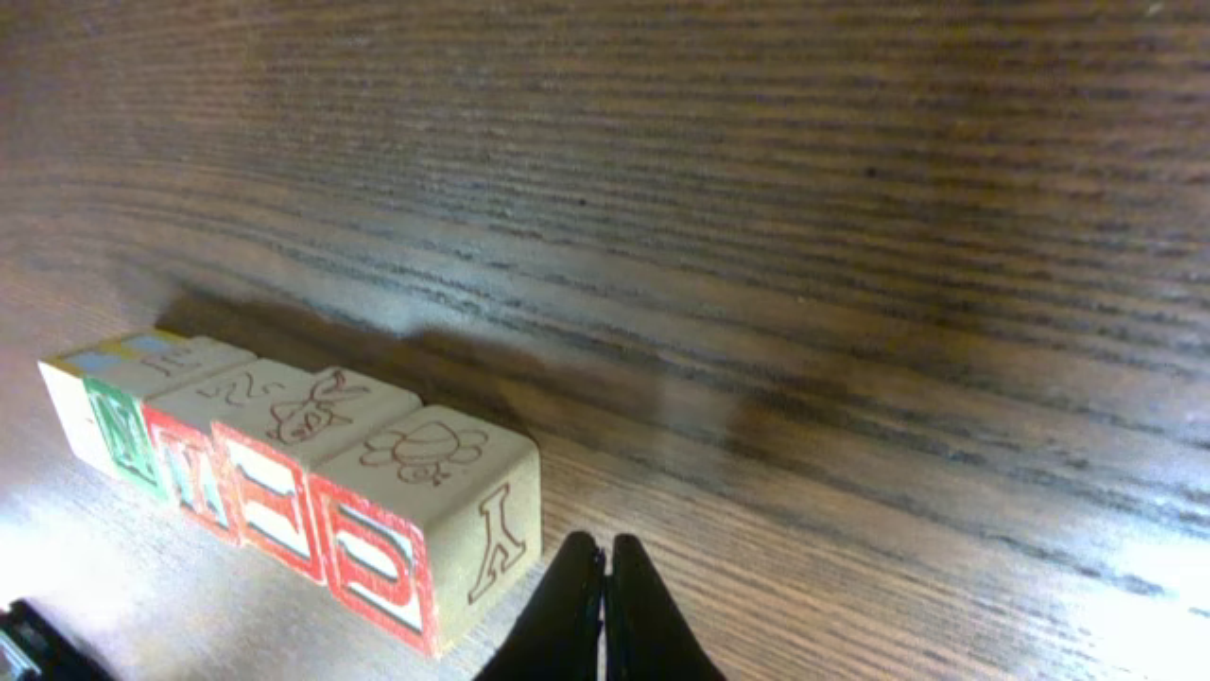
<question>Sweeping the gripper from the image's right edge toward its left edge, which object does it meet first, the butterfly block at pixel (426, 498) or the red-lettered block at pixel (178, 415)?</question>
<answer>the butterfly block</answer>
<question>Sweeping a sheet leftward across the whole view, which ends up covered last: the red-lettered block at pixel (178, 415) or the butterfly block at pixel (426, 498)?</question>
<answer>the red-lettered block</answer>
